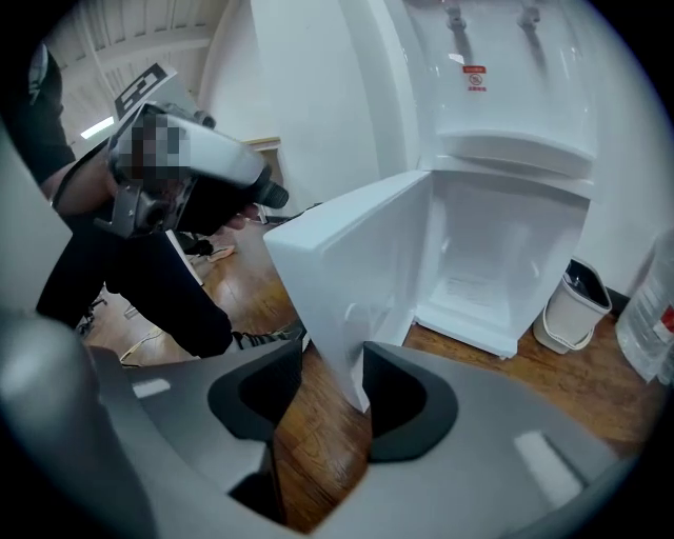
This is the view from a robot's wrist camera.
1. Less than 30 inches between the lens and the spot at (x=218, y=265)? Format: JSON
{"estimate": false}
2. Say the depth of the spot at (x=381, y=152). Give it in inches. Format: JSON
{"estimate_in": 17}
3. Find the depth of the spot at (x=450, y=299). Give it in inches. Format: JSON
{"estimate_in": 14}
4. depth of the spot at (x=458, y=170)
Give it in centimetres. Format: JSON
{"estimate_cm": 17}
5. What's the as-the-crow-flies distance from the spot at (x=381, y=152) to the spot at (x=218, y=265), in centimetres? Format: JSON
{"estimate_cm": 126}
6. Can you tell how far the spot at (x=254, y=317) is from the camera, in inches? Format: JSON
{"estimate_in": 22}
